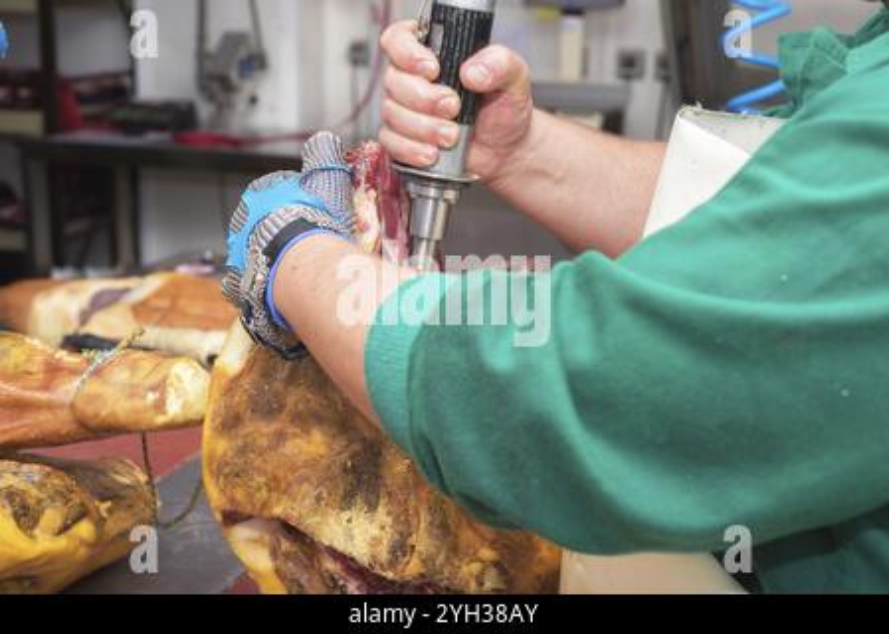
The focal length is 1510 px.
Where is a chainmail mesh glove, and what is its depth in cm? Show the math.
Position in the image: (282, 232)
Endpoints: (244, 325), (329, 133)
Apparent span = √((329 − 244)² + (325 − 133)²) = 210 px
Actual span ≈ 15.0 cm
Depth = focal length × actual span / apparent span = 1510 × 15.0 / 210 = 107.9 cm
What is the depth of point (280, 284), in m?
1.019
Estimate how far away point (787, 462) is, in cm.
89.6
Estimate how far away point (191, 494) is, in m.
1.466
